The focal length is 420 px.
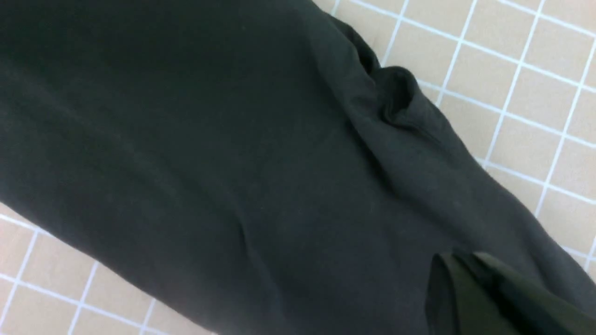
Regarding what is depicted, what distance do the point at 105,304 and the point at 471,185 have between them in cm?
26.9

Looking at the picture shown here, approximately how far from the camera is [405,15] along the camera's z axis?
1.013 feet

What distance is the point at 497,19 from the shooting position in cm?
31.0

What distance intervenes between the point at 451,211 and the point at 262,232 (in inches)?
5.20

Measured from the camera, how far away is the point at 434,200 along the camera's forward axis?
0.29 metres

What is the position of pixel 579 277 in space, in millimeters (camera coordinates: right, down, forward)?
(188, 71, 293)

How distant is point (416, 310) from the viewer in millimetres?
296

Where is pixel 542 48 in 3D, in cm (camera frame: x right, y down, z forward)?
(17.2, -9.3, 31.0)

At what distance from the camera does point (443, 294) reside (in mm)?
91

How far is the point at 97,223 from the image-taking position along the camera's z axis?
29.8cm

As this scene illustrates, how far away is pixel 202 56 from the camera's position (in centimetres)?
29.9

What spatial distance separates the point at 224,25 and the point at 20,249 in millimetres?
214

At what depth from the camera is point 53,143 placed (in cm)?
29.0

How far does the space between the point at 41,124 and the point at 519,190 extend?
1.115 ft

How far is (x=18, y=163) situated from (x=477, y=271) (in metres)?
0.30

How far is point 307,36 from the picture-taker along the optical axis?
0.30 metres

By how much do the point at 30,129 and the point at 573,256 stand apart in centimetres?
39.2

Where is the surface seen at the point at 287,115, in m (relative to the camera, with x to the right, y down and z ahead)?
(-0.014, -0.043, 0.304)
